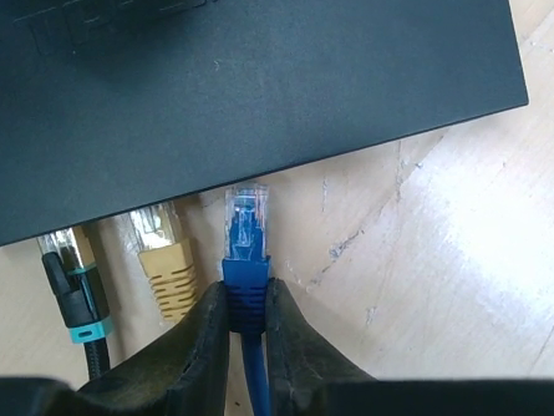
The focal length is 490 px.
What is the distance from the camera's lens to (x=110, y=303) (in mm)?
155

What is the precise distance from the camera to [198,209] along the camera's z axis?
0.150 meters

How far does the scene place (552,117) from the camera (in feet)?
0.463

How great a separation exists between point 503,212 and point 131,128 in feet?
0.351

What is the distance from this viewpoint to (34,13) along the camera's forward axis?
123mm

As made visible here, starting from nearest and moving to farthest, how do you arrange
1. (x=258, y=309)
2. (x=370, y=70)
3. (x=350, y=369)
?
(x=350, y=369) → (x=370, y=70) → (x=258, y=309)

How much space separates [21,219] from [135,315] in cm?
4.7

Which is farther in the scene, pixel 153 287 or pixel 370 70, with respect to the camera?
pixel 153 287

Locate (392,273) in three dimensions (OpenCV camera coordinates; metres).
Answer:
(0.035, 0.020, 0.148)

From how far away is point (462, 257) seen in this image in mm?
146

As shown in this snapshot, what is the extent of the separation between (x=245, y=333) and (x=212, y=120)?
61mm

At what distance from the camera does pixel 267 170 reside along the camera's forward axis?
0.406 ft

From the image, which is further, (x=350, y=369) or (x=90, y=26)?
(x=90, y=26)

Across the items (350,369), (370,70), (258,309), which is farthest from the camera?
(258,309)

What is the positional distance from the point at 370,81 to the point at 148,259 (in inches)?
3.05

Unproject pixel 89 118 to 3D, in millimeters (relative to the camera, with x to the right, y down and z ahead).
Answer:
(-48, -23, 124)

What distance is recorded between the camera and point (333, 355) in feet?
0.291

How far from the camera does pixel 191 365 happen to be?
83mm

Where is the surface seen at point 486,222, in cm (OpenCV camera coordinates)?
(6.1, 0.4, 14.5)

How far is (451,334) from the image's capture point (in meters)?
0.149

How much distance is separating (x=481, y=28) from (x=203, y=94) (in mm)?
67

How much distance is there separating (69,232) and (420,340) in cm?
11.0

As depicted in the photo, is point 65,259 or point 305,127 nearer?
point 305,127
